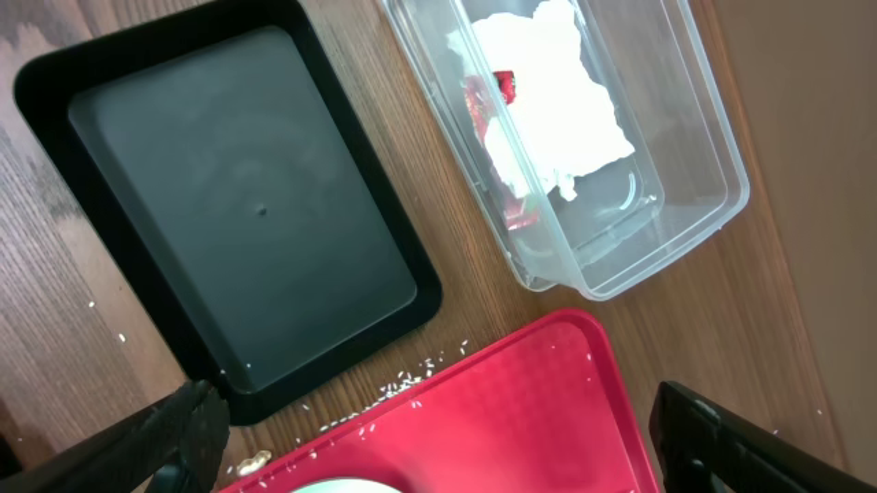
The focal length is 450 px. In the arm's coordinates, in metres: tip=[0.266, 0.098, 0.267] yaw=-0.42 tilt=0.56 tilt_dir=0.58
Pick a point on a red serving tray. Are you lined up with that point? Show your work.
Red serving tray: pixel (518, 425)
Where the gripper would land: (326, 289)
Error right in the picture ≈ 0.177 m
Error up in the picture ≈ -0.131 m
Picture right, in the arm's axes = (cos(yaw), sin(yaw)) = (cos(-0.42), sin(-0.42)) = (0.913, -0.408)
Picture up, in the arm's axes = (-sin(yaw), cos(yaw)) = (0.408, 0.913)
Move = error right × picture right + error up × picture up = 0.177 × (0.913, -0.408) + (-0.131) × (0.408, 0.913) = (0.108, -0.192) m
Target = tip + move = (0.266, 0.098) + (0.108, -0.192) = (0.374, -0.094) m
Distance to move = √(0.108² + (-0.192)²) = 0.220 m
Lined up (within 0.02 m)? 0.220 ≥ 0.02, so no
